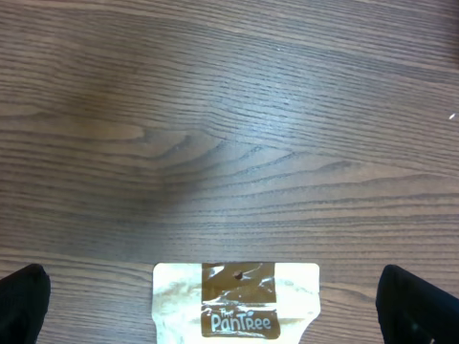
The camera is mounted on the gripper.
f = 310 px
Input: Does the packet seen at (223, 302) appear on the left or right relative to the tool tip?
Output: Right
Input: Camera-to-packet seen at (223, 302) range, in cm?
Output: Approx. 28.1 centimeters
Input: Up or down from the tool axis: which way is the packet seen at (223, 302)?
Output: Down
